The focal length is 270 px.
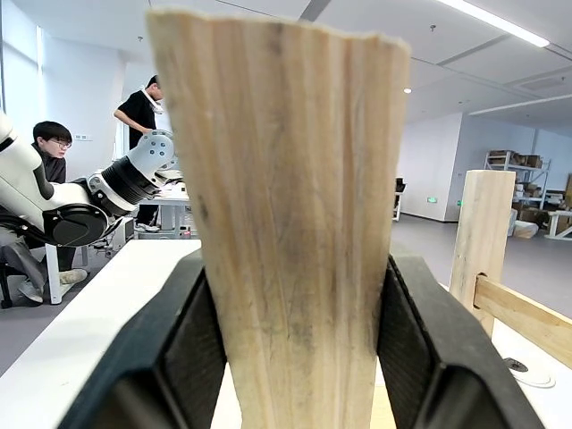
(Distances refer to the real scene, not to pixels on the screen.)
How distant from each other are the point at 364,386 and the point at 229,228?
0.062 m

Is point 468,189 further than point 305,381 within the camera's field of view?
Yes

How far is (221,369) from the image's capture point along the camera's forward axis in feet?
0.242

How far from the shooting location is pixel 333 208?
0.200ft

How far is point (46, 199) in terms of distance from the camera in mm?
317

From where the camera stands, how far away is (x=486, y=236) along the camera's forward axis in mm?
253

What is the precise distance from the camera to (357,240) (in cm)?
6.4

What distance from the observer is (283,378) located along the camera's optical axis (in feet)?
0.250

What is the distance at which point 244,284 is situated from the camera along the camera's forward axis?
66 millimetres

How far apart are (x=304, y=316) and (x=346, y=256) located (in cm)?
1.9

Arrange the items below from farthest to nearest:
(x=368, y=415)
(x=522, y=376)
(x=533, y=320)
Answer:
1. (x=522, y=376)
2. (x=533, y=320)
3. (x=368, y=415)

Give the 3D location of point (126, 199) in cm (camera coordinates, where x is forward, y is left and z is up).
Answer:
(36.6, 23.1, 3.7)

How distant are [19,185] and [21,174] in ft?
0.041

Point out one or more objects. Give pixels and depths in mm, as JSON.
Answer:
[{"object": "wooden stool leg", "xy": [286, 224], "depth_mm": 61}]

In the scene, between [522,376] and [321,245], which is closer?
[321,245]

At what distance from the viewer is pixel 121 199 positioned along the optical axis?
0.363 metres

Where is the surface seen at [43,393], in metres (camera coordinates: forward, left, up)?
(0.267, 0.255, -0.166)

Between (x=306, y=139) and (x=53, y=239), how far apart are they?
0.406m
